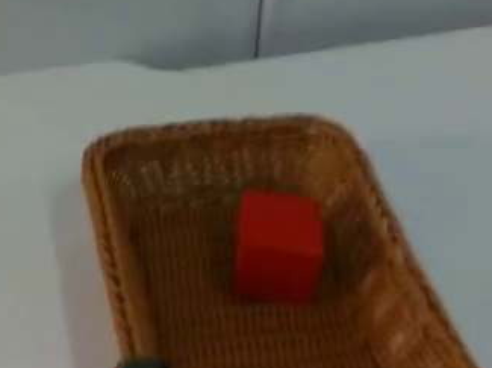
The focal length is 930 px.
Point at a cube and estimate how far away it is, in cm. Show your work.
Position in the image: (277, 224)
Edge pixels: (277, 301), (283, 194)
Apparent span = √((283 − 277)² + (301 − 194)²) = 107 px
Actual span ≈ 6.6 cm
Depth = focal length × actual span ÷ apparent span = 930 × 6.6 ÷ 107 = 57.4 cm
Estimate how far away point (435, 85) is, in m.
0.783
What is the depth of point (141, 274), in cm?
59.2
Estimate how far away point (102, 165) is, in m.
0.602
